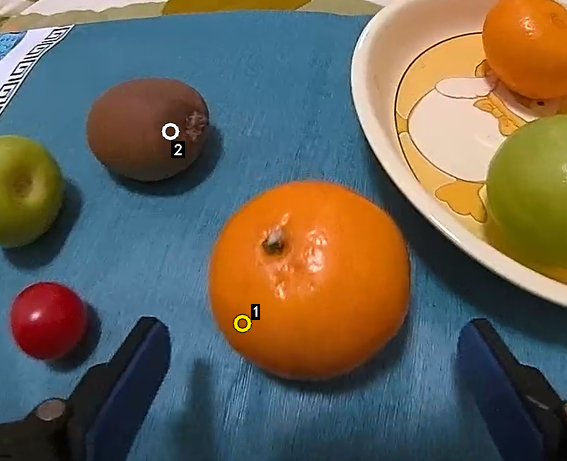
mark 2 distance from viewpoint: 16.3 cm.
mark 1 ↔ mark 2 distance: 9.3 cm.
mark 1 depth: 10.7 cm.
